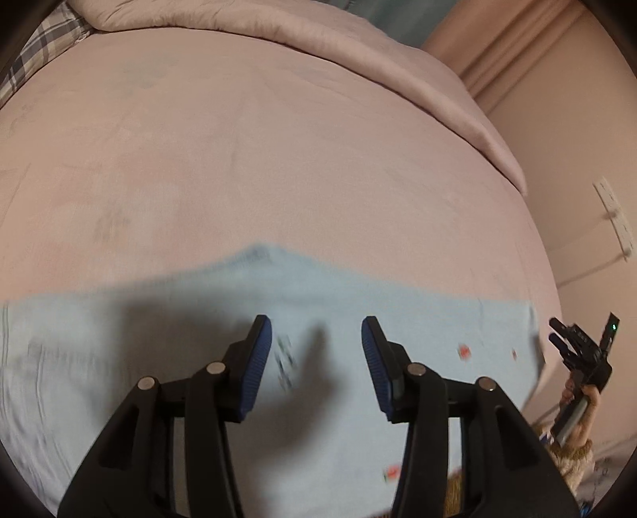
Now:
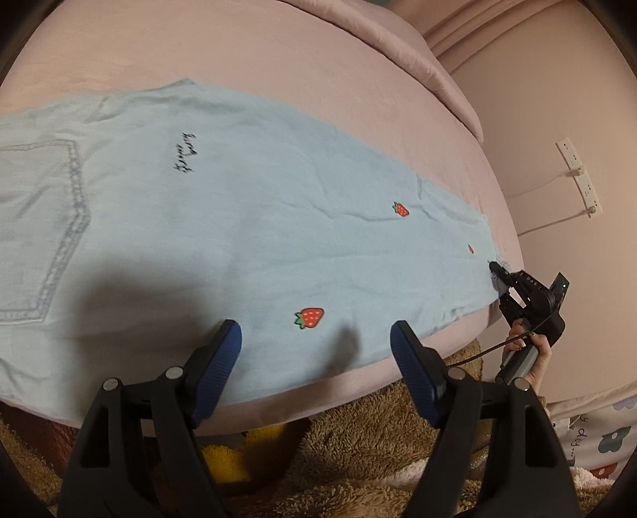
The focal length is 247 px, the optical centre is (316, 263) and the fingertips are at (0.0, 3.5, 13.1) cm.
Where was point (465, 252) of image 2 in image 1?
[511, 363]
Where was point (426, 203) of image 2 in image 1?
[485, 331]
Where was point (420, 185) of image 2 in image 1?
[481, 313]
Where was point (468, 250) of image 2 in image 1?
[513, 357]
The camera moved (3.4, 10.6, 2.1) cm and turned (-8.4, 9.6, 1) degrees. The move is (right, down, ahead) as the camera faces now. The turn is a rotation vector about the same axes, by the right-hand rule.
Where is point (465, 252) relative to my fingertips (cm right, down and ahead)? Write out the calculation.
Same point in image 1: (511, 363)
Lens distortion: too large to triangulate
Depth by eye ≈ 27.5 cm
Right of the camera ≈ 19.1 cm
Down from the camera ≈ -1.4 cm
Offset = (right, down, depth) - fingertips = (19.1, -1.4, 27.5) - (0.0, 3.5, 13.1) = (19.1, -4.9, 14.4) cm
Between the fingers? no
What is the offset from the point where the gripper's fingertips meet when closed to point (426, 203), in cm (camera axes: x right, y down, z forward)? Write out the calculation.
Same point in image 1: (485, 331)
Lens distortion: too large to triangulate
Depth by eye ≈ 25.1 cm
Right of the camera ≈ 12.4 cm
Down from the camera ≈ -6.7 cm
Offset = (right, down, depth) - fingertips = (12.4, -6.7, 25.1) - (0.0, 3.5, 13.1) = (12.4, -10.2, 12.0) cm
Between the fingers? no
